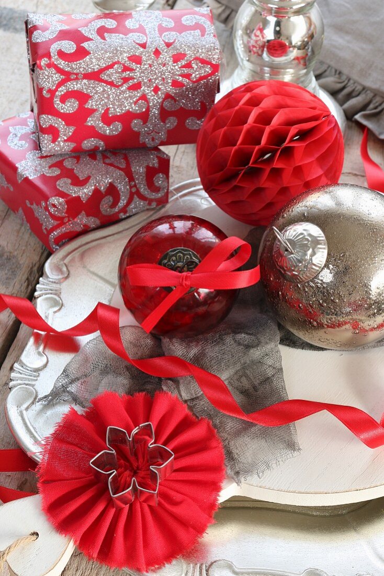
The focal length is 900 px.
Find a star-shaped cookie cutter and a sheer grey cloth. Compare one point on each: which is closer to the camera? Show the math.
Star-shaped cookie cutter: pixel (132, 443), depth ≈ 53.2 cm
Sheer grey cloth: pixel (210, 353), depth ≈ 59.2 cm
Compare the depths: 53.2 < 59.2
Answer: star-shaped cookie cutter
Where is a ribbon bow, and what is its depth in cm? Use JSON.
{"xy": [198, 277], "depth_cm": 56.6}
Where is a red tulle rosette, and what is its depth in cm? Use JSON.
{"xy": [138, 518], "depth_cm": 51.3}
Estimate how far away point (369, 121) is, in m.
0.798
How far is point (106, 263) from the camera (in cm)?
67.3
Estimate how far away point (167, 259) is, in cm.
58.3
